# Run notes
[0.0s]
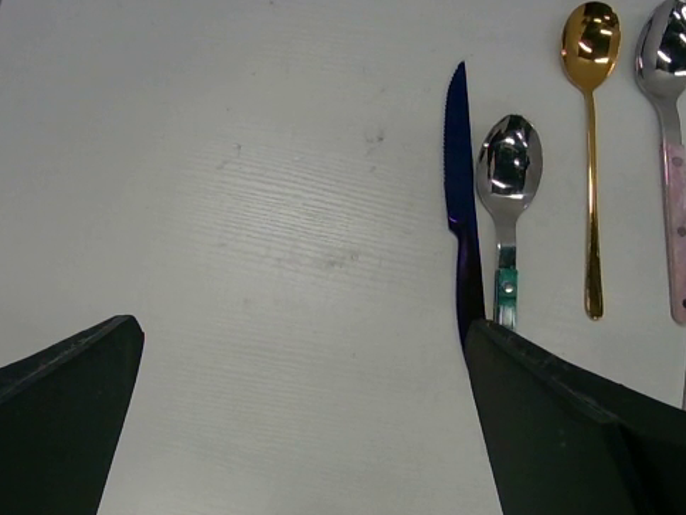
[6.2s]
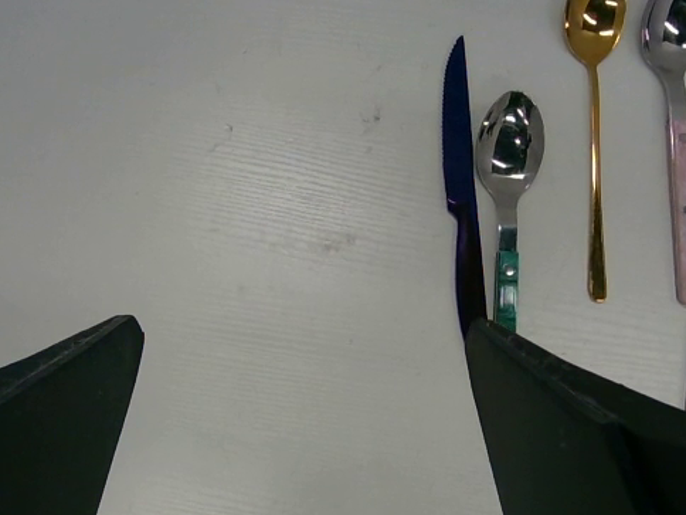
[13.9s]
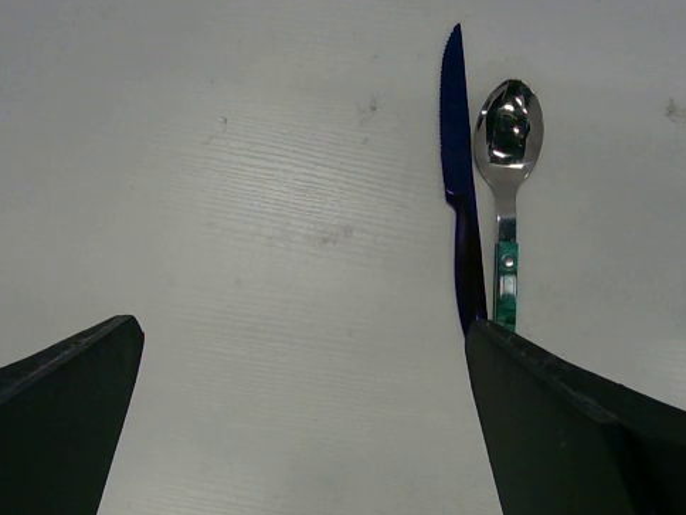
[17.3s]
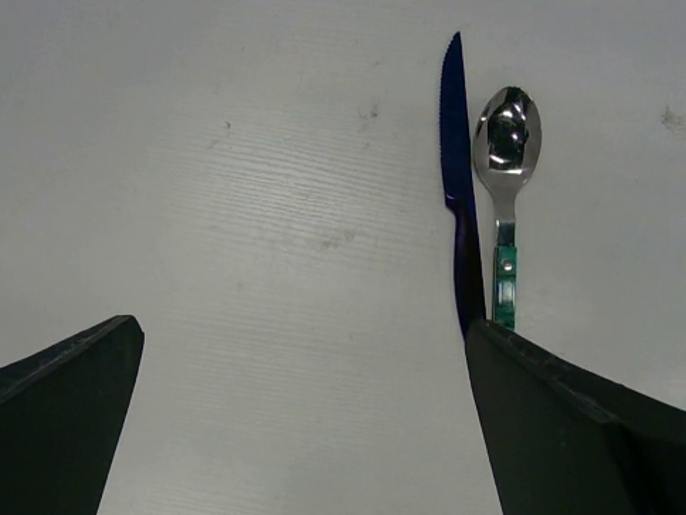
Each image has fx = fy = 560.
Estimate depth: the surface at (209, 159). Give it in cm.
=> 35.6
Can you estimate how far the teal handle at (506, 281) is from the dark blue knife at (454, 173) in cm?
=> 7.5
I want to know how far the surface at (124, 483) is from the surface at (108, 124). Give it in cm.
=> 22.8
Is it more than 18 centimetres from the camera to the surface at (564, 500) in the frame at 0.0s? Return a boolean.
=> False
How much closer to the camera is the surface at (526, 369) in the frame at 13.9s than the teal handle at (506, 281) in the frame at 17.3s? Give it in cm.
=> 22.8
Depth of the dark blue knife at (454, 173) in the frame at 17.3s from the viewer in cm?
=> 35.2
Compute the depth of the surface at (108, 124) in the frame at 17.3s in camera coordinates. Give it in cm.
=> 35.9
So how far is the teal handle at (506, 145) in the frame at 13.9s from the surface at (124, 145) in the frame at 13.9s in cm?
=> 23.8
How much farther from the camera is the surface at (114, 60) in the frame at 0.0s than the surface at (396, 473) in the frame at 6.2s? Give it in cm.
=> 5.4
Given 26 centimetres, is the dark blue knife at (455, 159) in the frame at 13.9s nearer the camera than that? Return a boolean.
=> False
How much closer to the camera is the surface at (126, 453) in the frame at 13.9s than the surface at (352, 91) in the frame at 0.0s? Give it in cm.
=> 5.1
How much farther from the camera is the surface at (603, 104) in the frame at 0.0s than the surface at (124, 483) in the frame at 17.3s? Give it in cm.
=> 5.0
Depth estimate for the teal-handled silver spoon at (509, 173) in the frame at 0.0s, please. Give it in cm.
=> 34.6
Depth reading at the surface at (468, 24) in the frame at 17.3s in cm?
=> 36.9
